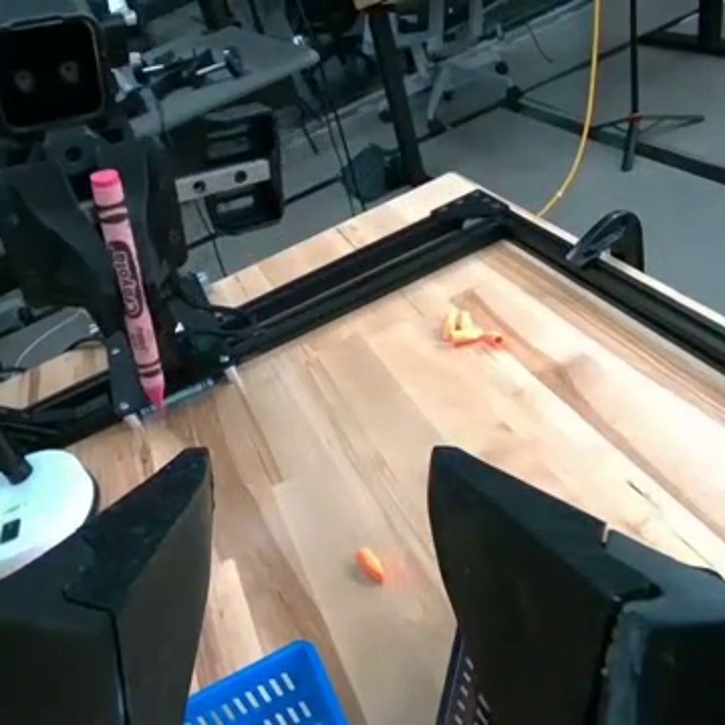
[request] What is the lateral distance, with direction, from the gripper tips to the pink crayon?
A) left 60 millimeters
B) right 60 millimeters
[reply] A
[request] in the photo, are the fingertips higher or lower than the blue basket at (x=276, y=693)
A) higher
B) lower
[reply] A
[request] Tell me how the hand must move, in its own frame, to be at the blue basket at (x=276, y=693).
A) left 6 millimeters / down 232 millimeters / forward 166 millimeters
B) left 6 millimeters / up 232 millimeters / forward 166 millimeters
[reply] A
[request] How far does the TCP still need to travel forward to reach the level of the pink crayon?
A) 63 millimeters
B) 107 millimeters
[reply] B
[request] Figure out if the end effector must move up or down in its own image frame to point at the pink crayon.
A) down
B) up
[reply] B
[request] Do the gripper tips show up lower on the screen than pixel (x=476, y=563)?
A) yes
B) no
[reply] B
